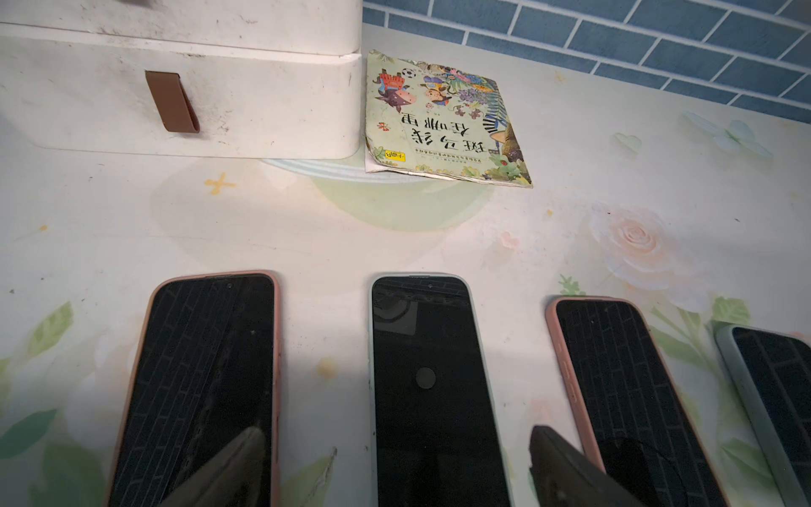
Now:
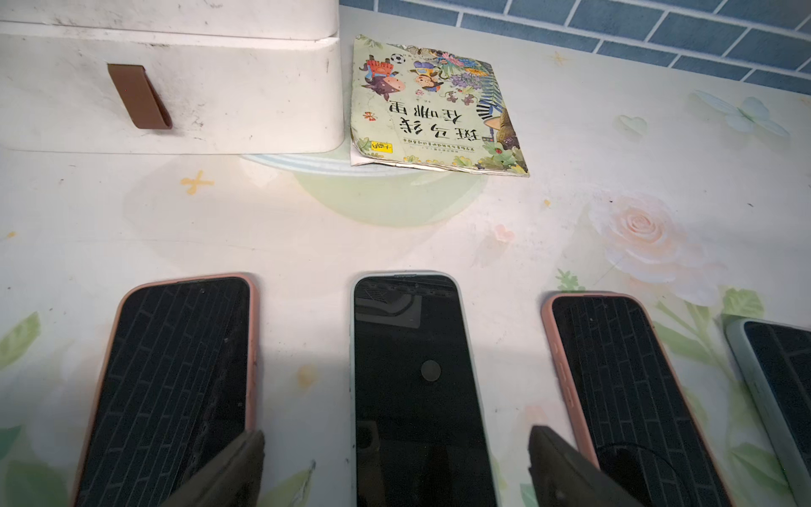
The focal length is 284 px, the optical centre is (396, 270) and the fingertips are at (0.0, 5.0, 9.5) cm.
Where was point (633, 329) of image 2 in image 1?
[631, 332]
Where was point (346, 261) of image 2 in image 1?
[363, 262]
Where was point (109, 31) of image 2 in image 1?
[149, 40]
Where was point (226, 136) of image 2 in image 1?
[249, 141]
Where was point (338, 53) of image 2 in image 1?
[360, 68]
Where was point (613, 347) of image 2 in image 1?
[613, 348]
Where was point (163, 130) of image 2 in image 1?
[191, 134]
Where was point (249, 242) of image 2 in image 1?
[270, 242]
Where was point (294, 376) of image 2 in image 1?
[315, 368]
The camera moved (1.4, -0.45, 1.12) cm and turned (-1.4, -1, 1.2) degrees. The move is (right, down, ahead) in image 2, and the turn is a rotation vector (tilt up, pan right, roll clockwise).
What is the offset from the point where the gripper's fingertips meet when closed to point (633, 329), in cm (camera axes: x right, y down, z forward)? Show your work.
Same point in image 1: (631, 332)
Lens distortion: small
Corrected for the turn = (631, 332) rotated by (1.4, 1, -1.2) degrees = (639, 321)
Parallax in y = 321 - 329 = -8 px, too small to triangulate
Depth by eye: about 18.9 cm
Right of the camera: about 15.9 cm
Down from the camera: about 3.6 cm
From the fingertips = (right, down, depth) - fingertips = (15.9, 3.6, 18.9) - (0.0, 5.0, 9.5) = (15.9, -1.4, 9.4) cm
Between the fingers? no
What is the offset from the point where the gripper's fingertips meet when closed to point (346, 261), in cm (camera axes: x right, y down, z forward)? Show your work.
Same point in image 1: (363, 262)
Lens distortion: small
Corrected for the turn = (363, 262) rotated by (1.4, 1, -1.2) degrees = (368, 256)
Parallax in x = 368 - 346 = 22 px
Pixels from centre = 368 - 396 = -28 px
Depth = (focal length * move right - pixels from centre * move ahead) / parallax = (284 * 1.4 - (-28) * 1.12) / 22 = (397.6 - (-31.36)) / 22 = 428.96 / 22 = 19.5 cm
Right of the camera = (x - centre x) * depth / focal length = (346 - 396) * 19.5 / 284 = -3.4 cm
Down from the camera = (y - centre y) * depth / focal length = (261 - 270) * 19.5 / 284 = -0.6 cm
From the fingertips = (right, down, depth) - fingertips = (-3.4, -0.6, 19.5) - (0.0, 5.0, 9.5) = (-3.4, -5.6, 10.0) cm
Between the fingers? no
